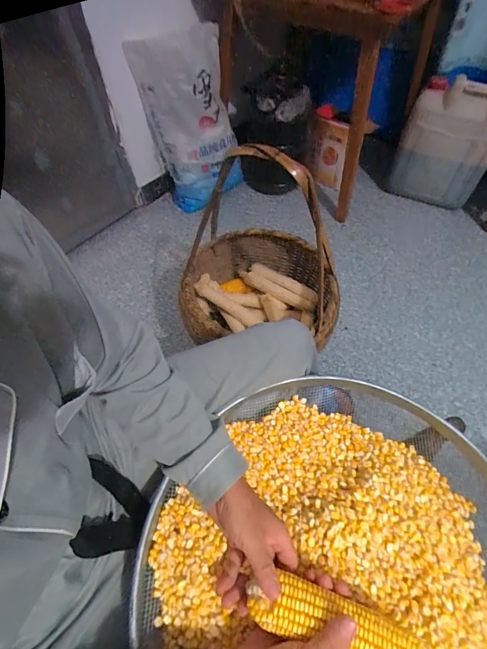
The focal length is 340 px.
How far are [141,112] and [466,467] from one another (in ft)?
4.550

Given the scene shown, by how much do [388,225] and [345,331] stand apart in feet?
1.811

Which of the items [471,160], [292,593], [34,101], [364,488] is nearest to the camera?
[292,593]

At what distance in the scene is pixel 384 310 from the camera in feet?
3.739

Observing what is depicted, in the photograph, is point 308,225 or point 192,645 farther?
point 308,225

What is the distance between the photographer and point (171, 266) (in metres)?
1.200

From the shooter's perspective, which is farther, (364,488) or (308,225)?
(308,225)

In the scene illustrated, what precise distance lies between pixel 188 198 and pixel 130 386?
1005 mm

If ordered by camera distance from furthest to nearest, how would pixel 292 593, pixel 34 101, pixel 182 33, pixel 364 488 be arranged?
pixel 34 101, pixel 182 33, pixel 364 488, pixel 292 593

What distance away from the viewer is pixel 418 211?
138.9cm

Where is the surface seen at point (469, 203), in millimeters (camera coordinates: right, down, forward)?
(895, -480, 1329)

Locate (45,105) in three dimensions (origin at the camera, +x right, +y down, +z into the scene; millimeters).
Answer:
(-607, -672, 1027)

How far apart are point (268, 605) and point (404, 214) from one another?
56.49 inches

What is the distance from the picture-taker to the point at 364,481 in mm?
470

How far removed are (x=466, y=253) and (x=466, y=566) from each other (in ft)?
3.824

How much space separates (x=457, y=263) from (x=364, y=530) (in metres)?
1.159

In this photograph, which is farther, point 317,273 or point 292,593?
point 317,273

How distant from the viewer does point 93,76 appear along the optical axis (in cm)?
101.7

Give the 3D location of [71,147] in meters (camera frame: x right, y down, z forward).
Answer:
(-0.572, -0.592, 1.119)

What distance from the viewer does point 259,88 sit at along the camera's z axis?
3.400 ft

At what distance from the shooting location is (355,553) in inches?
16.65

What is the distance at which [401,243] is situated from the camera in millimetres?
1312

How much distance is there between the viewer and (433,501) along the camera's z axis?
487 millimetres
